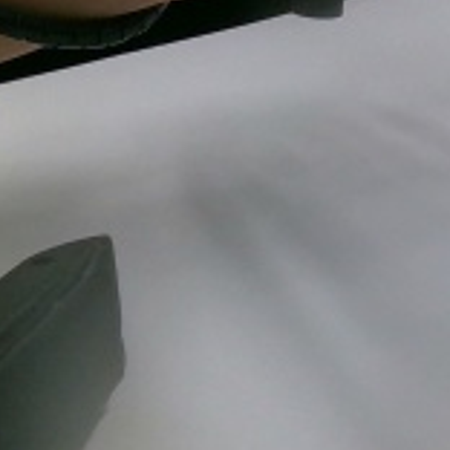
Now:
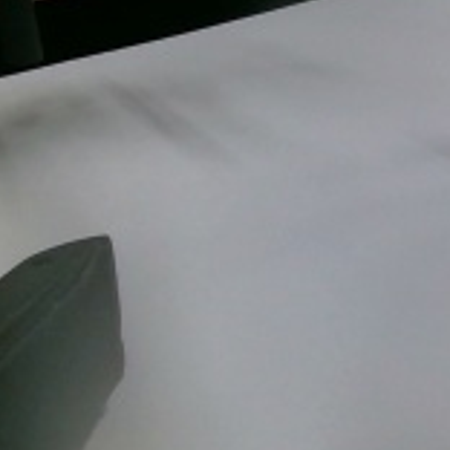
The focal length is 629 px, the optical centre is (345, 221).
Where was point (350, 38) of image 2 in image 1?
[408, 35]
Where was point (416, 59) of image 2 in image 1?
out of view
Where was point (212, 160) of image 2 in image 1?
[263, 161]
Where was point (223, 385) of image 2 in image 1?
[269, 407]
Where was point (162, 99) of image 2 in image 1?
[215, 95]
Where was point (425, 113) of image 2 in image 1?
out of view
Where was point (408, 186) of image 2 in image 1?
out of view
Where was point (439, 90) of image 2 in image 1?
out of view
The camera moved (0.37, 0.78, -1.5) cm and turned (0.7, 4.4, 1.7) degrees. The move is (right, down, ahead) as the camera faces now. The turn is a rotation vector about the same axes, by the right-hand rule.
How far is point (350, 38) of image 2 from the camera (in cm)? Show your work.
Match in image 1: (408, 35)
Lens distortion: small
Without the rotation = (408, 35) rotated by (-0.7, -4.4, -1.7) degrees = (354, 43)
Disparity in y = 43 - 38 = 5 px, too small to triangulate
Estimated depth ≈ 52.0 cm
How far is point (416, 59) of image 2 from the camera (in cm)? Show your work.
Match in image 1: out of view, so can't triangulate
Estimated depth ≈ 46.5 cm
